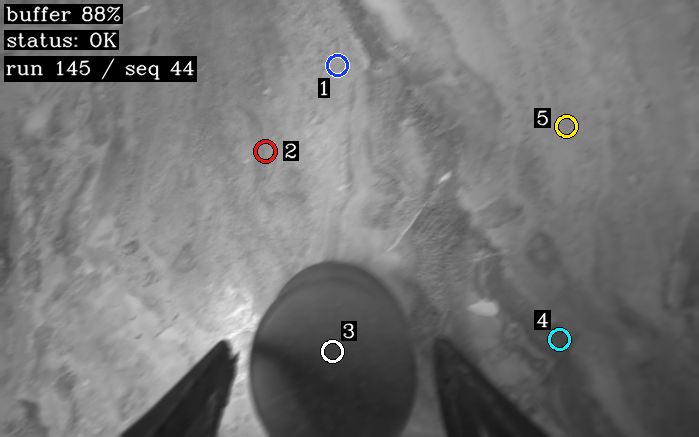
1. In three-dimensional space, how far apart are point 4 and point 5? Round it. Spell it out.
ten centimetres
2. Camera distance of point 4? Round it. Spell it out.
eleven centimetres
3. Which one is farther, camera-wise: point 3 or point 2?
point 2
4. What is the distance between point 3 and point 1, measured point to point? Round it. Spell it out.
fourteen centimetres
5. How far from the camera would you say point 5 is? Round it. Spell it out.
thirteen centimetres
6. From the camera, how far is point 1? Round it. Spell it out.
fourteen centimetres
